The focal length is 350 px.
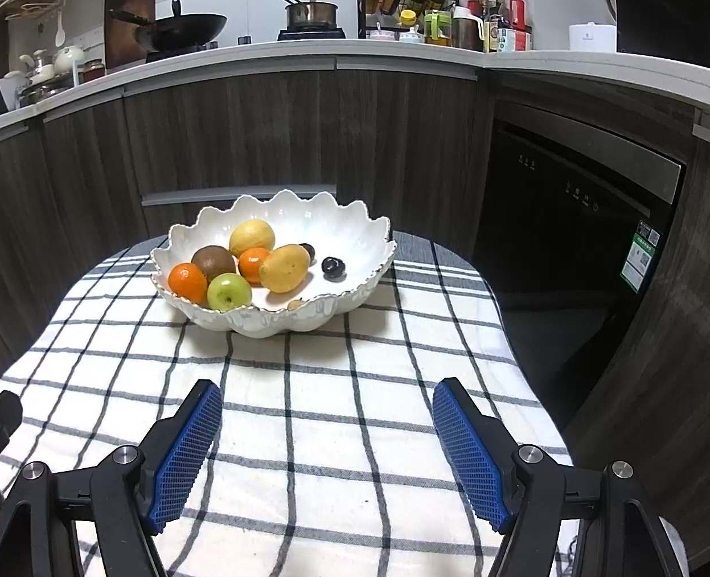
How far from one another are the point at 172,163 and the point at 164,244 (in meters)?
0.46

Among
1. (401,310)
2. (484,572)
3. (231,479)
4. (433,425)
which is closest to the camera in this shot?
(484,572)

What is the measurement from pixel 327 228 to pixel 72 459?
41.9 cm

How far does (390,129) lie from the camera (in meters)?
0.82

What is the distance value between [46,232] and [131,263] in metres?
0.78

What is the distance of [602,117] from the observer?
377 mm

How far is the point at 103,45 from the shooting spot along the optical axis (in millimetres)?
965

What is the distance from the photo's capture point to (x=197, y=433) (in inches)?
3.49

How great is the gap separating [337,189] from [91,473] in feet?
2.97

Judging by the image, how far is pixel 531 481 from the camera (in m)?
0.06

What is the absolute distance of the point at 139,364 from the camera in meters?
0.30

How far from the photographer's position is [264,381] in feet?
0.99

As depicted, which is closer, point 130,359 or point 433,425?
point 433,425

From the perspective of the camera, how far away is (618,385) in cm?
37.5

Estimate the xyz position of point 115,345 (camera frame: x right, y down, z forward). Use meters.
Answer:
(-0.264, 0.064, 0.321)

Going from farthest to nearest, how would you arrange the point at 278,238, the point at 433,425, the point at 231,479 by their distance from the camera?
1. the point at 278,238
2. the point at 433,425
3. the point at 231,479

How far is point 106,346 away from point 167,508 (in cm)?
34.5

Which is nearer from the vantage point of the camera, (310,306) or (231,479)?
(231,479)

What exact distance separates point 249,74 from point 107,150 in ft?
1.59

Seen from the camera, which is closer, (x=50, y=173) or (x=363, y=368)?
(x=363, y=368)

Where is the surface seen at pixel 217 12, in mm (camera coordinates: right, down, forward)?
(-517, -1104, 998)

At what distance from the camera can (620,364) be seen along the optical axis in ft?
1.23

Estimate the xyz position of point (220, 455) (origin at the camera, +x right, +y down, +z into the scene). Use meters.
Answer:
(-0.101, 0.129, 0.233)
